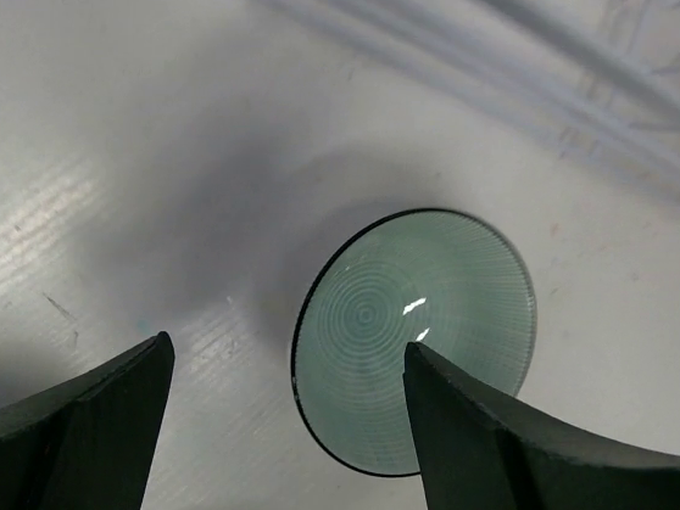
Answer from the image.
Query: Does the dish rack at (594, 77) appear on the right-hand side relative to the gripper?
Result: Yes.
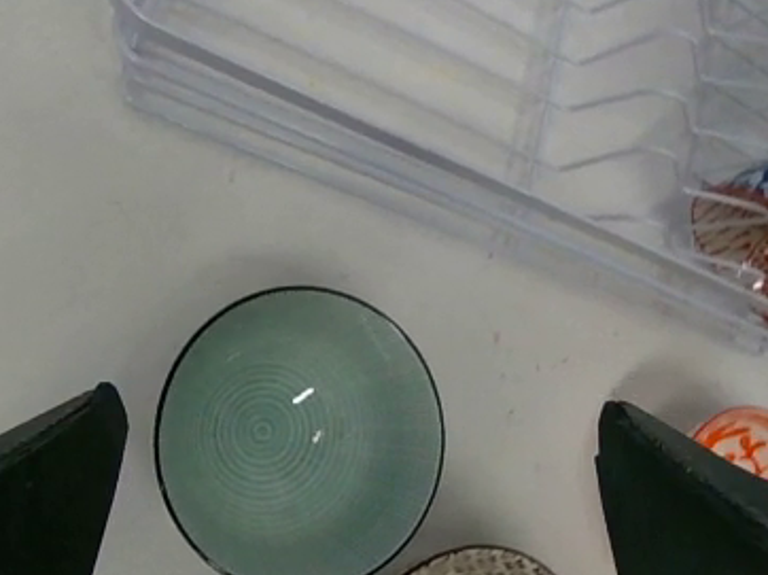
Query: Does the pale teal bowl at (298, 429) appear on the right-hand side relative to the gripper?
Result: No.
